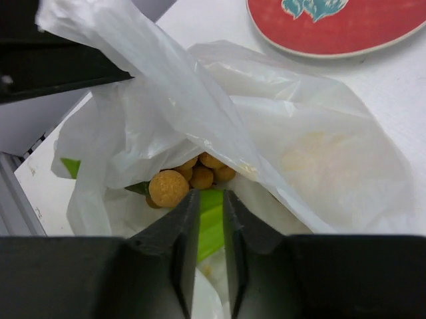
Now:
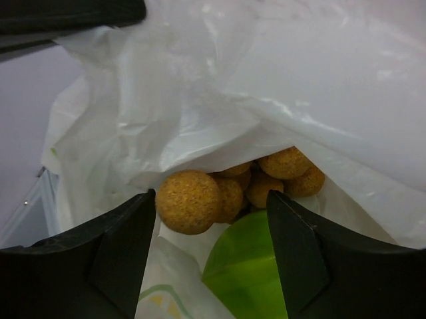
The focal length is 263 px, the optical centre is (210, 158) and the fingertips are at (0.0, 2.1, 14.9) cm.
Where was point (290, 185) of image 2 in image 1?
[218, 172]
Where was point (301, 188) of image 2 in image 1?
[224, 174]
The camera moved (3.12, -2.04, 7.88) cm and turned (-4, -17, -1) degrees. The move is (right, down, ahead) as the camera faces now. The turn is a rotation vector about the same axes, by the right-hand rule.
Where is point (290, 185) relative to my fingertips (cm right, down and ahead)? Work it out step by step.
In image 1: (218, 172)
Lens distortion: small
Corrected for the turn = (218, 172) rotated by (4, 17, 1) degrees = (299, 155)
Shift in y = 155 - 185 = -30 px
Pixels from centre = 155 - 158 = -3 px
Depth = (focal length * move down - pixels from centre * move ahead) / shift = (263 * (-2.04) - (-3) * 7.88) / (-30) = (-536.52 - (-23.64)) / (-30) = -512.88 / (-30) = 17.1 cm
Right of the camera = (x - centre x) * depth / focal length = (290 - 210) * 17.1 / 263 = 5.2 cm
Down from the camera = (y - centre y) * depth / focal length = (185 - 158) * 17.1 / 263 = 1.8 cm
Offset = (right, down, depth) - fingertips = (5.2, 1.8, 17.1) - (0.0, 2.1, 14.9) = (5.2, -0.3, 2.2) cm
Is that point where the fingertips would close? no
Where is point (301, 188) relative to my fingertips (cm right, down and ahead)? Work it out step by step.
In image 1: (224, 174)
Lens distortion: small
Corrected for the turn = (224, 174) rotated by (4, 17, 1) degrees = (306, 157)
Shift in y = 157 - 188 = -31 px
Pixels from centre = 157 - 158 = -1 px
Depth = (focal length * move down - pixels from centre * move ahead) / shift = (263 * (-2.04) - (-1) * 7.88) / (-31) = (-536.52 - (-7.88)) / (-31) = -528.64 / (-31) = 17.1 cm
Right of the camera = (x - centre x) * depth / focal length = (301 - 210) * 17.1 / 263 = 5.9 cm
Down from the camera = (y - centre y) * depth / focal length = (188 - 158) * 17.1 / 263 = 2.0 cm
Offset = (right, down, depth) - fingertips = (5.9, 2.0, 17.1) - (0.0, 2.1, 14.9) = (5.9, -0.1, 2.2) cm
Is that point where the fingertips would close? no
